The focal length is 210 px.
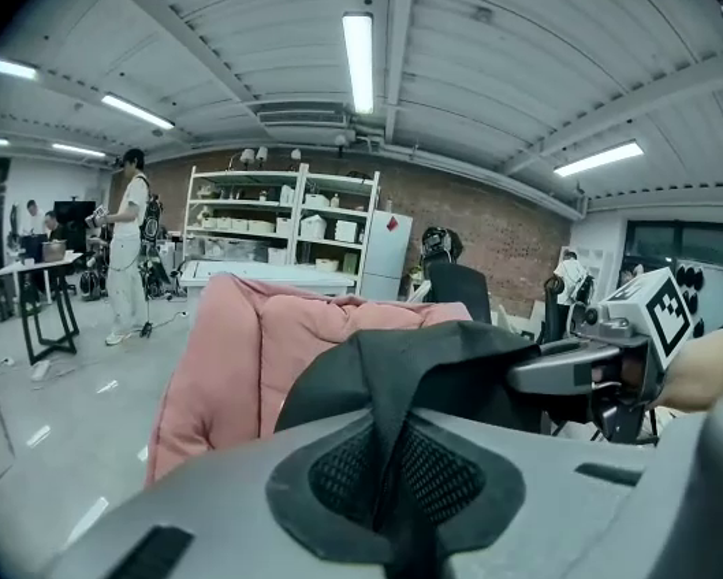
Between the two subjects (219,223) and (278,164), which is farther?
(278,164)

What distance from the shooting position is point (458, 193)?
312.9 centimetres

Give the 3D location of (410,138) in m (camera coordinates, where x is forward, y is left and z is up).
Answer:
(2.955, -0.743, 2.491)

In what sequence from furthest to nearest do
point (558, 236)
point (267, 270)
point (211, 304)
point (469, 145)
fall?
point (558, 236) → point (469, 145) → point (267, 270) → point (211, 304)

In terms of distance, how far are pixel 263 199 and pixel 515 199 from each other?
4.216 meters

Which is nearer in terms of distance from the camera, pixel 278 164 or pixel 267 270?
pixel 267 270

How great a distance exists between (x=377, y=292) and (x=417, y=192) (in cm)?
181.0

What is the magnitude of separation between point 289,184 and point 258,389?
3.268m

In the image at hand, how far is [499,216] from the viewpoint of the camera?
312.4 centimetres

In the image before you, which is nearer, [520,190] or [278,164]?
[520,190]

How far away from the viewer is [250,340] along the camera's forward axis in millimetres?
404

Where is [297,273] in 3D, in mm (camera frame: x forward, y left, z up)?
(1167, 366, 96)

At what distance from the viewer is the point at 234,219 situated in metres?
2.834

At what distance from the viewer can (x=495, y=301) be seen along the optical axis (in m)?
3.392

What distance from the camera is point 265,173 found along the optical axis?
8.780ft

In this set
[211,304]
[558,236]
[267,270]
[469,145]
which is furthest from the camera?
[558,236]

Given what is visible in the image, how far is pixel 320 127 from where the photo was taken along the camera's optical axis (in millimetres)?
2627

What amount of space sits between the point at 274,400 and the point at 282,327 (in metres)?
0.160

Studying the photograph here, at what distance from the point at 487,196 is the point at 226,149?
4890 mm

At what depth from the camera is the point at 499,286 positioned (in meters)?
3.337

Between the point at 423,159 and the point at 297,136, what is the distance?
2018mm

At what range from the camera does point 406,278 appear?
3101mm

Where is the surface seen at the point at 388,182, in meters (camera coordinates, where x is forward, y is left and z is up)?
(3.207, -0.419, 1.765)
